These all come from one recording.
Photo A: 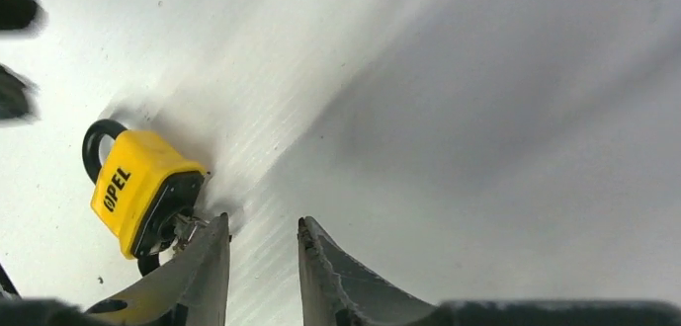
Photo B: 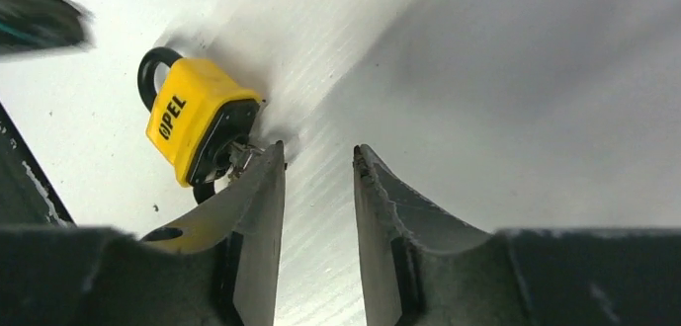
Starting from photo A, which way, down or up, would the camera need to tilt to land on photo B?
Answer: down
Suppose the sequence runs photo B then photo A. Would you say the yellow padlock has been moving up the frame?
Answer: no
